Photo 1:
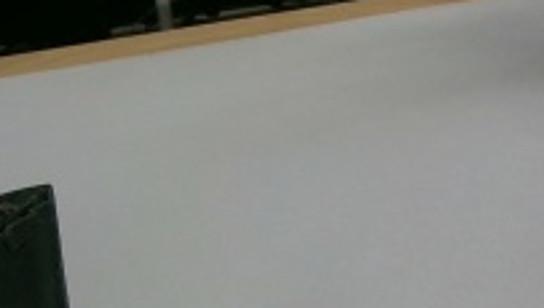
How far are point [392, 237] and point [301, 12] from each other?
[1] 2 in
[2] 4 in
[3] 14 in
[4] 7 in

3

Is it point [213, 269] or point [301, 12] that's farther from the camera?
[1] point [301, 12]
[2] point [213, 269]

1

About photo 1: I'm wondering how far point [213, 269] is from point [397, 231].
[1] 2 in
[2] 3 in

2

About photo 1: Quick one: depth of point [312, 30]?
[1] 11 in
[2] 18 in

2

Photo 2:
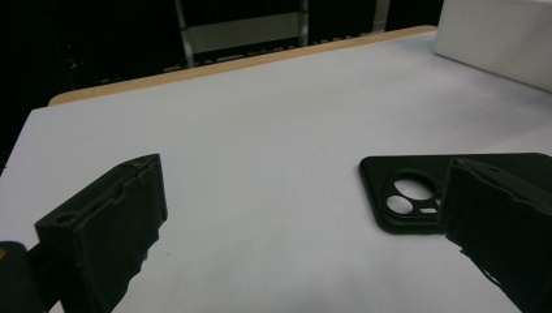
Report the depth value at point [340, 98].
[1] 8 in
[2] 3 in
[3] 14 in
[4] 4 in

3

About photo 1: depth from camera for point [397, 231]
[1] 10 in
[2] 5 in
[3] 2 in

1

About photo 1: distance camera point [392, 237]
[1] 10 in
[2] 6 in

1

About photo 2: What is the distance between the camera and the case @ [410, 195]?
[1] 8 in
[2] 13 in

1

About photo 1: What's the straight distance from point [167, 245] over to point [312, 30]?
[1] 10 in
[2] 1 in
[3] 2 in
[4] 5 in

1

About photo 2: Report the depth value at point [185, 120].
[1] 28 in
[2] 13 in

2

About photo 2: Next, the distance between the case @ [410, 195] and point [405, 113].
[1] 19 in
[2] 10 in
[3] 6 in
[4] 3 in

3

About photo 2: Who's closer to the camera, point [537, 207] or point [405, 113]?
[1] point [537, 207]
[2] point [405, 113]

1

